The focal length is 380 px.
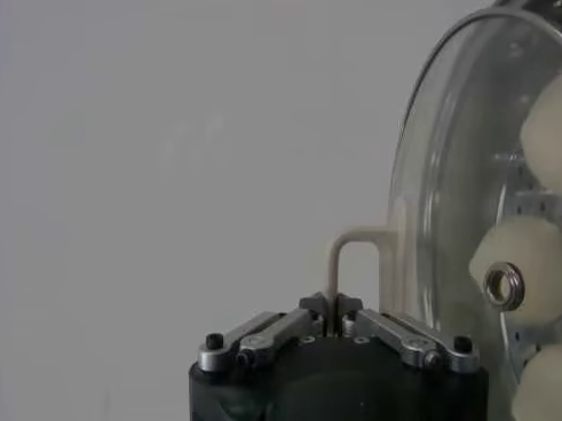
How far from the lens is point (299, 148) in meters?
0.56

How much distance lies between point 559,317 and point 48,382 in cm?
65.2

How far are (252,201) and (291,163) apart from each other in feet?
0.27

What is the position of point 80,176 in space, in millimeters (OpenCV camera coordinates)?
(-289, -49, 564)

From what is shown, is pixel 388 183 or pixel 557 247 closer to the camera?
pixel 557 247

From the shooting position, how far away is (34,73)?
562 mm

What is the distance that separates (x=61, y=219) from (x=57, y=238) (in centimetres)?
2.9

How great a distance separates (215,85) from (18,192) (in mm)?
324

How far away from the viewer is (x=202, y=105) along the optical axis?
1.836ft

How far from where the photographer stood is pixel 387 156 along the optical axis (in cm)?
55.5

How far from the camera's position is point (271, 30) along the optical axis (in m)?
0.56

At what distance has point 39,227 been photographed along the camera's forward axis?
22.39 inches

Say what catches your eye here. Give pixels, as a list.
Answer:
- glass lid [443, 207]

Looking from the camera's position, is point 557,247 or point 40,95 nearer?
point 557,247

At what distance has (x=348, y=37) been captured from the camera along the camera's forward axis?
56.0cm

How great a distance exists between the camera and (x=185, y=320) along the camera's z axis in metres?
0.56

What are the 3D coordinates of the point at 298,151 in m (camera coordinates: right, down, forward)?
(0.026, -0.087, 0.557)
